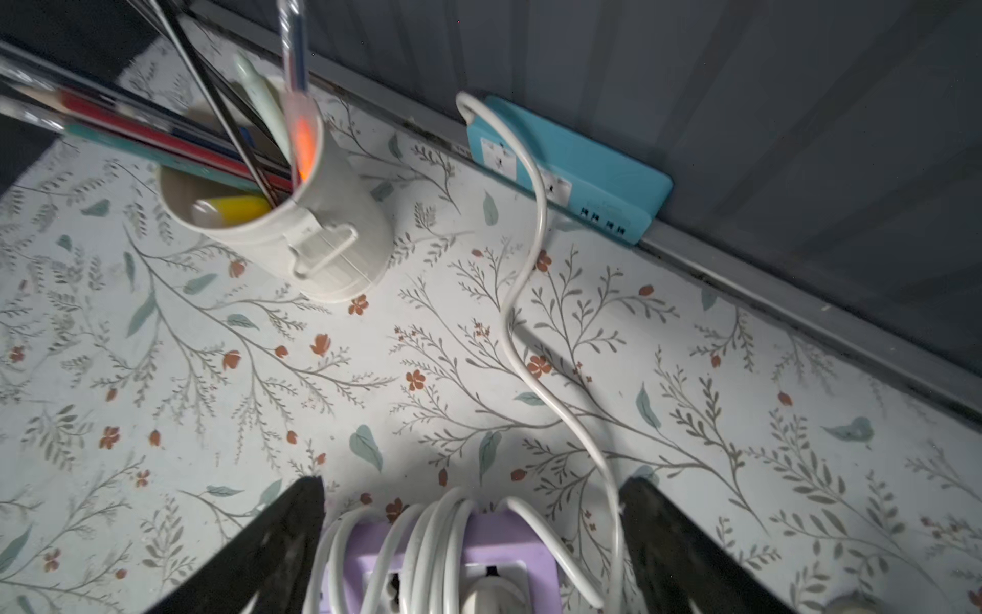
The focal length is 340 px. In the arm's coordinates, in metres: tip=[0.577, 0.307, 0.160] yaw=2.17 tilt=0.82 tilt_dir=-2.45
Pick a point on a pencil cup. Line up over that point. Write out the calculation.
Pencil cup: pixel (318, 241)
Going straight down, the gripper lands at: (498, 463)
Gap right in the picture ≈ -0.095 m
Gap up in the picture ≈ 0.110 m
Picture right, in the arm's axes = (cos(yaw), sin(yaw)) = (cos(2.17), sin(2.17)) = (-0.564, 0.826)
Picture up, in the arm's axes = (-sin(yaw), cos(yaw)) = (-0.826, -0.564)
Move = gap right * picture right + gap up * picture up = -0.095 * (-0.564, 0.826) + 0.110 * (-0.826, -0.564) = (-0.037, -0.141) m
Target = tip + move = (0.577, 0.307) + (-0.037, -0.141) = (0.540, 0.166) m
Distance to move = sqrt((-0.037)^2 + (-0.141)^2) = 0.146 m
Lined up before moving (within 0.02 m)? 0.146 >= 0.02, so no
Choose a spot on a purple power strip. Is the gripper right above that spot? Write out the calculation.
Purple power strip: pixel (499, 538)
Going straight down, the gripper lands at: (498, 463)
Gap right in the picture ≈ 0.002 m
Gap up in the picture ≈ -0.029 m
Picture right, in the arm's axes = (cos(yaw), sin(yaw)) = (cos(2.17), sin(2.17)) = (-0.564, 0.826)
Picture up, in the arm's axes = (-sin(yaw), cos(yaw)) = (-0.826, -0.564)
Move = gap right * picture right + gap up * picture up = 0.002 * (-0.564, 0.826) + (-0.029) * (-0.826, -0.564) = (0.023, 0.018) m
Target = tip + move = (0.577, 0.307) + (0.023, 0.018) = (0.600, 0.325) m
Distance to move = sqrt(0.023^2 + 0.018^2) = 0.029 m
Lined up (within 0.02 m)? 0.029 >= 0.02, so no
